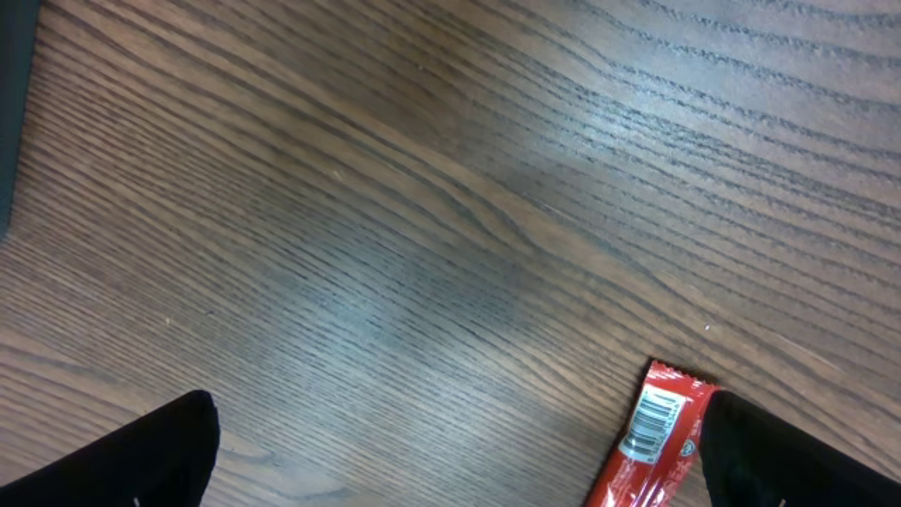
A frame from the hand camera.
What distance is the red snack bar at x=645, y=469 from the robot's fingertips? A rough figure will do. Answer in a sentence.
The gap from the gripper tips to the red snack bar at x=645, y=469 is around 14 cm.
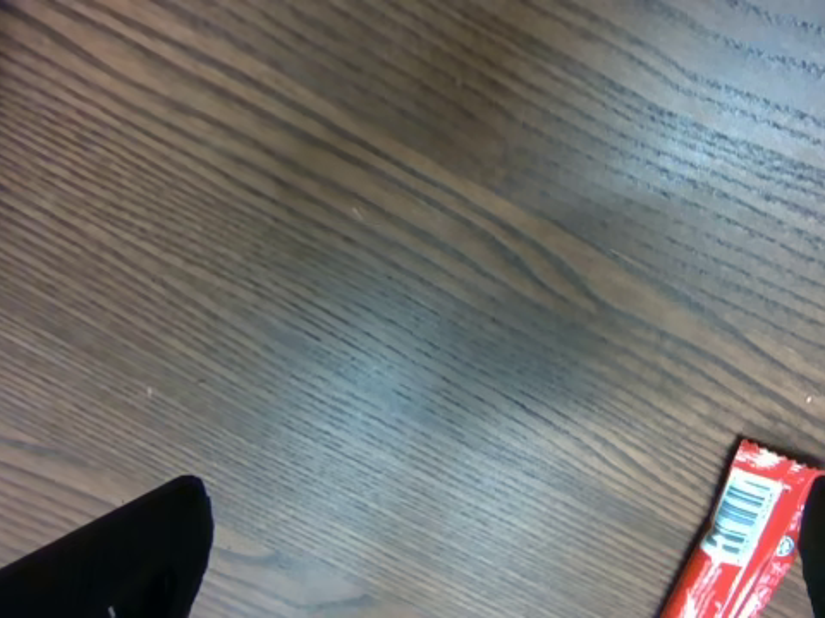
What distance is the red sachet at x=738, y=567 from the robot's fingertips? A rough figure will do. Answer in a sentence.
The gap from the gripper tips to the red sachet at x=738, y=567 is around 14 cm.
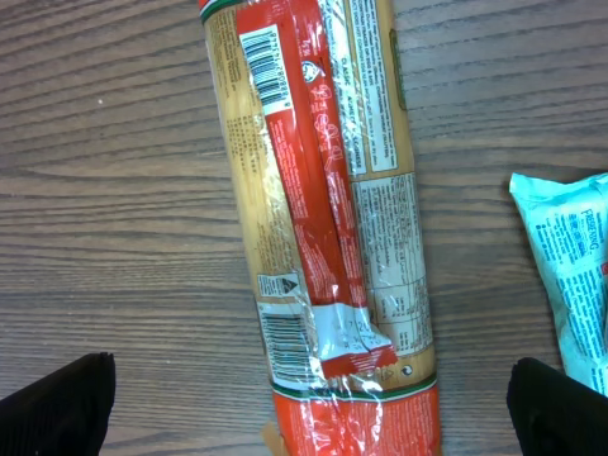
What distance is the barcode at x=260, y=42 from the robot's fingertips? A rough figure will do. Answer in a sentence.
The gap from the gripper tips to the barcode at x=260, y=42 is around 13 cm.
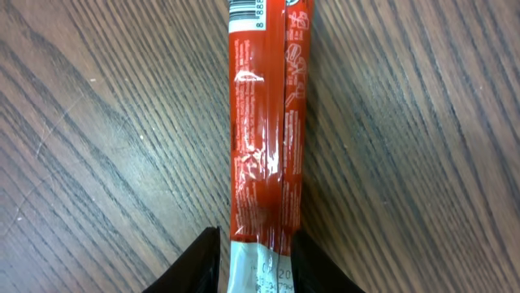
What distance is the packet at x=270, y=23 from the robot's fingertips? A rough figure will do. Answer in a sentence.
The gap from the gripper tips to the packet at x=270, y=23 is around 8 cm.
